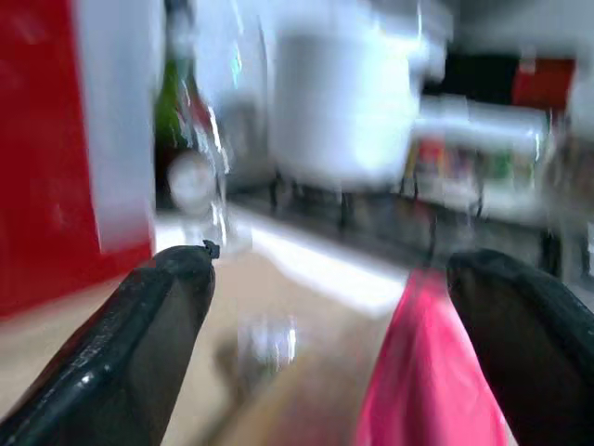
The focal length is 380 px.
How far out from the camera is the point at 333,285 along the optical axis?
30.2cm

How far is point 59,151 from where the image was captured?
18.0 cm

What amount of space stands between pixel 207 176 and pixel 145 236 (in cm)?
13.4

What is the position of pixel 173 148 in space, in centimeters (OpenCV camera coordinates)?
(-11.8, -7.4, 35.4)

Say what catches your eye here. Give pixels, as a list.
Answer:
- pink lid [422, 373]

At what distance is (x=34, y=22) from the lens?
0.16 m

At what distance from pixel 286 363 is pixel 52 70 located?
0.18 meters

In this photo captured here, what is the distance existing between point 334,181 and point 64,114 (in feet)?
1.03

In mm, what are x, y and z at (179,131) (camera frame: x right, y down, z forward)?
(-109, -88, 347)

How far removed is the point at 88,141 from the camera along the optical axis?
0.622 ft

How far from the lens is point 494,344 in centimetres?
8.1

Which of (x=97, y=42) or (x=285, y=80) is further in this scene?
(x=285, y=80)

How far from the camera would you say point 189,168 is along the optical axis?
14.17 inches

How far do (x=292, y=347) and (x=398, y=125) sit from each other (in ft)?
1.03

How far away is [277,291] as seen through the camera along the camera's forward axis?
0.936 feet

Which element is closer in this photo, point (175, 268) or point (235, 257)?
point (175, 268)

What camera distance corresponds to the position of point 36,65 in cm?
16.1

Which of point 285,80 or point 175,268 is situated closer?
point 175,268
